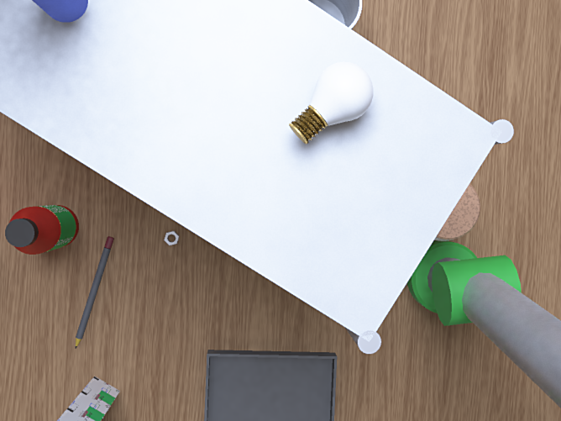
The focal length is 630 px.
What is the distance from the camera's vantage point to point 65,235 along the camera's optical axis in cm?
74.6

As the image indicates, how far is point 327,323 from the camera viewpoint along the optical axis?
0.821 meters

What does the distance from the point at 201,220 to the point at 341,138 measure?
0.101 m

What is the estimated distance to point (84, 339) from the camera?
0.807 meters

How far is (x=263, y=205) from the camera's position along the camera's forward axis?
15.52 inches

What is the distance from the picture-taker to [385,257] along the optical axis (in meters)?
0.399

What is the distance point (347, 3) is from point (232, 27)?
411 mm

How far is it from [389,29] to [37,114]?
0.545 meters

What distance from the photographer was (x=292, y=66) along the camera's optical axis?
1.288 ft

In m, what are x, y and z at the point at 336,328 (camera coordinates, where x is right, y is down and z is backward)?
(0.073, 0.155, -0.822)

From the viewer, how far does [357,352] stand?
0.824 metres

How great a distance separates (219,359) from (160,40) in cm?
51.7

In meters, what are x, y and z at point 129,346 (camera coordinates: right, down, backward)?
(-0.192, 0.173, -0.810)

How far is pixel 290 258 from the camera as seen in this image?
1.300 feet
